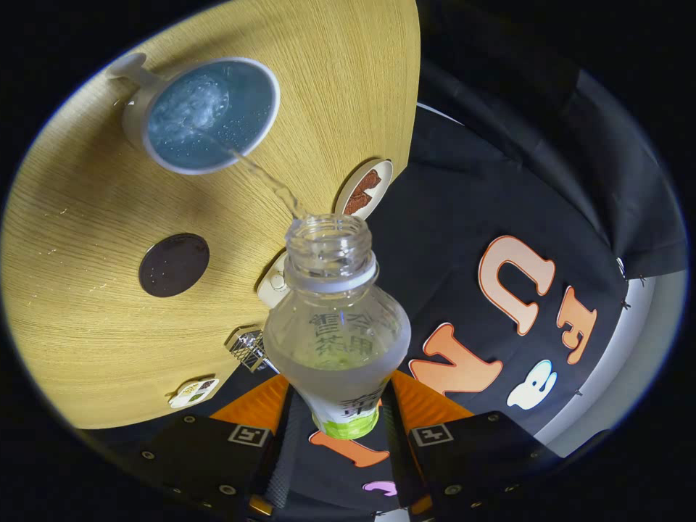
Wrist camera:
The surface at (283, 224) and the surface at (427, 136): which of them is farther from the lens? The surface at (427, 136) is further away.
Under 0.3 metres from the camera, the surface at (483, 112)? No
How far is the surface at (547, 266) from where the picture was taken? I'd estimate 0.663 metres.
From where the camera stands, is the surface at (201, 356) or the surface at (379, 331) closer? That's the surface at (379, 331).
What distance is the surface at (221, 336) from the camera at? Estimated at 0.474 metres.
